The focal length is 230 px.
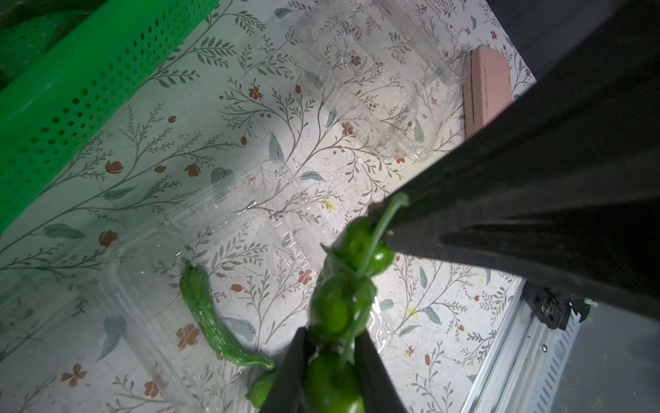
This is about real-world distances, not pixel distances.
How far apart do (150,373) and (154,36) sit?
0.765ft

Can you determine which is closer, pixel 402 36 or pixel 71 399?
pixel 71 399

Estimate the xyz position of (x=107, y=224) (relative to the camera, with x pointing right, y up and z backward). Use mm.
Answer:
(-171, -14, -178)

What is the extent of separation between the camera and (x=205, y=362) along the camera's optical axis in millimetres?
186

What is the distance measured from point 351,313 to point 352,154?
212mm

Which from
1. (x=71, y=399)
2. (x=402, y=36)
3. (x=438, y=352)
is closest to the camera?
(x=71, y=399)

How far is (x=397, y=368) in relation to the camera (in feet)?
0.803

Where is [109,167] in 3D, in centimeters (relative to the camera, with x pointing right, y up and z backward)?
(-17.6, 2.9, -18.4)

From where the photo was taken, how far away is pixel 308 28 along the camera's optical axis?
0.275 m

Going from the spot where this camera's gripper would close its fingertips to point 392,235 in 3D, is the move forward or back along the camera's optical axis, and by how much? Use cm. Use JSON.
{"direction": "back", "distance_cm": 2.1}

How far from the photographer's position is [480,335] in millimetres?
292

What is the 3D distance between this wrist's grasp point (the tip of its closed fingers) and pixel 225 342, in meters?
0.130

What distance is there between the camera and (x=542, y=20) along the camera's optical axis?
1.441 feet

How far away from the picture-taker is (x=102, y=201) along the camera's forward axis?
0.179 m

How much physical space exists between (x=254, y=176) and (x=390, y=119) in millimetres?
184

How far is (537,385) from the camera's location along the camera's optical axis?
1.020ft

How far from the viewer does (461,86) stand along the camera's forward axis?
14.15 inches

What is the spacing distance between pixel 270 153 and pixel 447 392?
12.41 inches

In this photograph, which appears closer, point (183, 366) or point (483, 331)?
point (183, 366)

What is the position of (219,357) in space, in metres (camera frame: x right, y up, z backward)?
(-0.090, -0.116, -0.190)

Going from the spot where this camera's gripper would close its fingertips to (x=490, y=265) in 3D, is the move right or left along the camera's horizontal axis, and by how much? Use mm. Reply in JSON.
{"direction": "right", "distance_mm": 45}

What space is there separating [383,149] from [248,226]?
0.586 feet

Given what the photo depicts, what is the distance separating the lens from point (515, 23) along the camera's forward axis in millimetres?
466

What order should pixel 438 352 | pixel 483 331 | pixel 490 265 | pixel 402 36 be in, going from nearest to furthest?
pixel 490 265 < pixel 438 352 < pixel 483 331 < pixel 402 36

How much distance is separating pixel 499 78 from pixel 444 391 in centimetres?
40.5

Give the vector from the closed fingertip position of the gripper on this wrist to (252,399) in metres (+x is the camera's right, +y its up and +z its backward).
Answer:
(-0.059, -0.089, -0.083)

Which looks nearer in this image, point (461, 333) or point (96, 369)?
point (96, 369)
